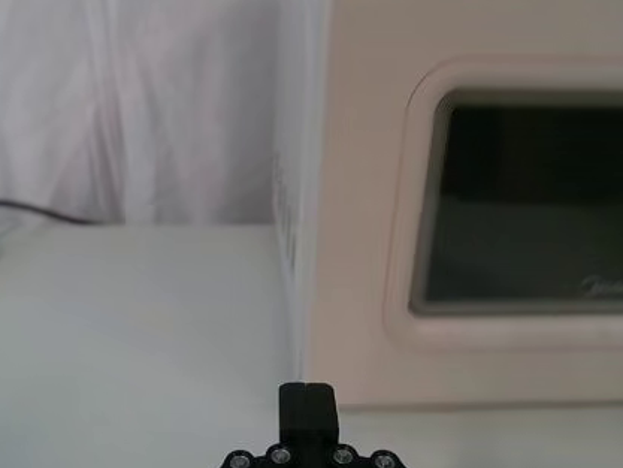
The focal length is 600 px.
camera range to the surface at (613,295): 34.1 centimetres
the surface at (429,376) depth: 34.2 centimetres
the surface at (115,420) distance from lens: 34.1 centimetres
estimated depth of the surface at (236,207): 64.3 centimetres
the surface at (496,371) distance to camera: 34.6 centimetres
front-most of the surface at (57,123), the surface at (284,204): the surface at (284,204)
